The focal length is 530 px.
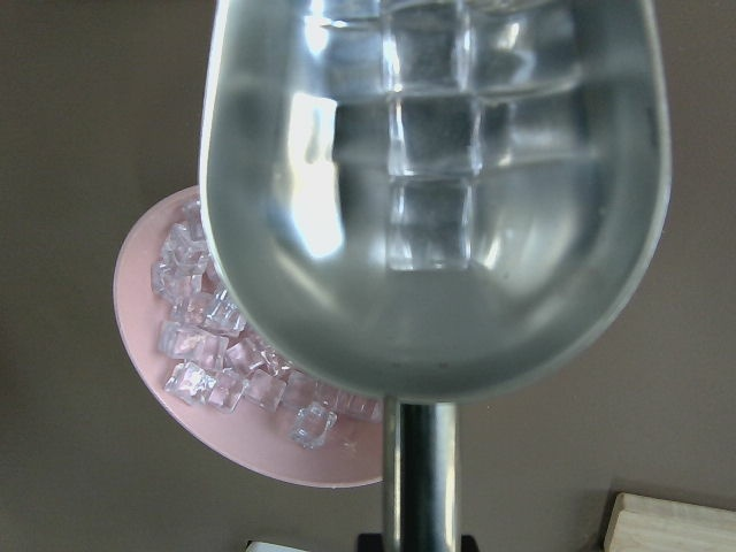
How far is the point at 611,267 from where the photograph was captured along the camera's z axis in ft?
0.389

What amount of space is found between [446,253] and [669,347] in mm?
270

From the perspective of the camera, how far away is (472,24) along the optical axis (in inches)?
4.78

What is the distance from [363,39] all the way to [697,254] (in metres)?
0.257

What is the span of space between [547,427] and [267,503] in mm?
288

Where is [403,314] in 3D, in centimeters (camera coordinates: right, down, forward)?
(0.7, 0.9, 11.4)

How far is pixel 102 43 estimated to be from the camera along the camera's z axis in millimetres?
337

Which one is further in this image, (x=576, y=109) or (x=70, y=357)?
(x=70, y=357)

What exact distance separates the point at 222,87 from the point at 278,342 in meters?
0.057

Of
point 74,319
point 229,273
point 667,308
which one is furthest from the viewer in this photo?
point 74,319

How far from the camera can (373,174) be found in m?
0.126

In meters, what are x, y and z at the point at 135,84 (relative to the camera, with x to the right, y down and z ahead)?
(-0.152, -0.123, 0.345)

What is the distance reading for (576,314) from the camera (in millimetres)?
115

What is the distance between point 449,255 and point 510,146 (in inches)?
1.21

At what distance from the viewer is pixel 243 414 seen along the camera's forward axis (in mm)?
353

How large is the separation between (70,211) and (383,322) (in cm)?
38.3

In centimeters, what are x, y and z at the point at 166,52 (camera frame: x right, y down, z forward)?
(-12.6, -13.7, 32.8)

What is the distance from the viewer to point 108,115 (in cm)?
36.1

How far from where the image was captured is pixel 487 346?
0.110m

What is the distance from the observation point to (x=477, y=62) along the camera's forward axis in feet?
0.410

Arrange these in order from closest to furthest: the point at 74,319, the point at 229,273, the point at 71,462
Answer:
the point at 229,273, the point at 74,319, the point at 71,462

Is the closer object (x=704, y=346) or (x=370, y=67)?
(x=370, y=67)

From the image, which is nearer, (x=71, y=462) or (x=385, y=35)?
(x=385, y=35)
